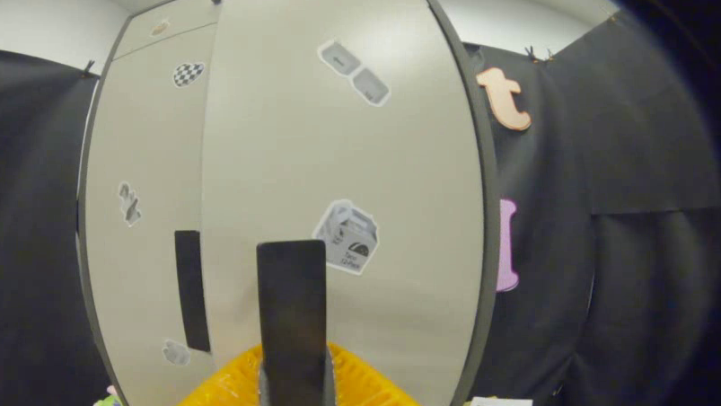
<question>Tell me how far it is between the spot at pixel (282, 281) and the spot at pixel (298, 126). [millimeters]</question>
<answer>Approx. 102 mm.</answer>
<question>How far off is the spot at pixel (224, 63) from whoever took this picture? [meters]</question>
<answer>Approx. 0.166 m.</answer>
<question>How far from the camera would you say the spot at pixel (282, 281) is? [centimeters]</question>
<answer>Approx. 11.3 cm.</answer>
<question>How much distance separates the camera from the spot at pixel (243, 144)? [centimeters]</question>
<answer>Approx. 16.2 cm.</answer>
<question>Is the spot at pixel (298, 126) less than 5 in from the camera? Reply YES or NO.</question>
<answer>NO.</answer>
